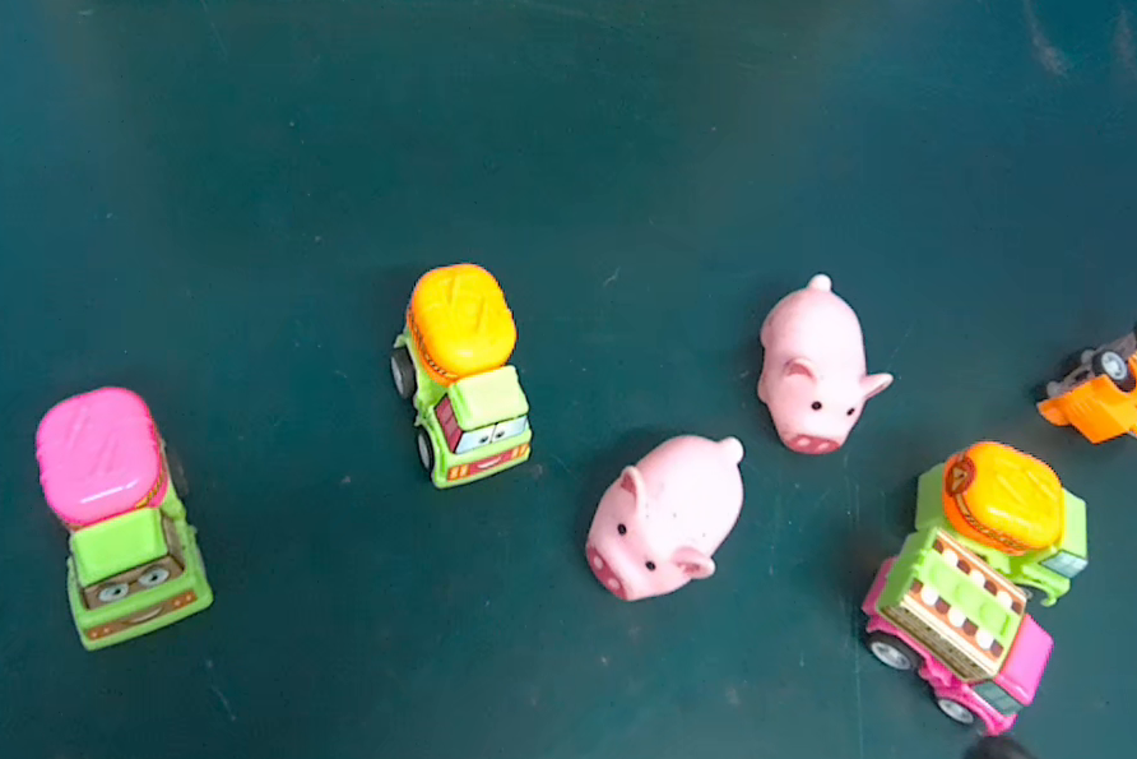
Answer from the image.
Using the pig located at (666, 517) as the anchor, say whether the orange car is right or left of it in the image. right
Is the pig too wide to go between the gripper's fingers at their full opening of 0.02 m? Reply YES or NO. YES
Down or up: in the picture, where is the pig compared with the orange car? down
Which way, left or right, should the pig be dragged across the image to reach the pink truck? right
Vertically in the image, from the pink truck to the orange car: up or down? up
